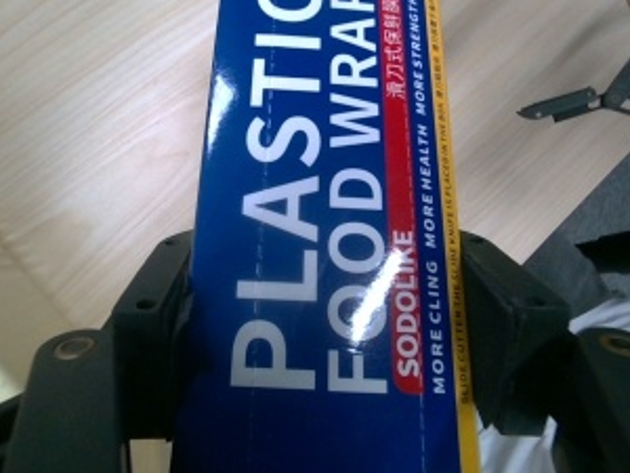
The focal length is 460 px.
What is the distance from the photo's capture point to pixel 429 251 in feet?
0.302

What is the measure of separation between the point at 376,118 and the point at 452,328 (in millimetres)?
47

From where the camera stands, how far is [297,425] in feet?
0.260

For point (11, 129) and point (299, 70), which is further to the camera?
point (11, 129)

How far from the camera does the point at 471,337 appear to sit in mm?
88

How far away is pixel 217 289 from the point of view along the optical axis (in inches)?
3.36

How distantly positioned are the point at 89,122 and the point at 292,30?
22.7 centimetres

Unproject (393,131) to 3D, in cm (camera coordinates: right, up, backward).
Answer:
(1.7, 2.3, -10.1)

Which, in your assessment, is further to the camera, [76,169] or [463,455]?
[76,169]

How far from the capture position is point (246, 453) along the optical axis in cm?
7.7

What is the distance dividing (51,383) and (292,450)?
41 mm

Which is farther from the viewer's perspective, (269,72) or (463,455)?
(269,72)

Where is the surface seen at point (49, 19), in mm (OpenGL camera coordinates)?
(-173, 141, -280)

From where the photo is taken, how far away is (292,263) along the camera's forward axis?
0.088 metres

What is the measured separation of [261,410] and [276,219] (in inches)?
1.41

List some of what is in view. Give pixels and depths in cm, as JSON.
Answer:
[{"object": "box", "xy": [324, 242], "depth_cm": 9.0}]

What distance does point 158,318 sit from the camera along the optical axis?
0.228 feet

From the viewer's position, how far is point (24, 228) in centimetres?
27.6
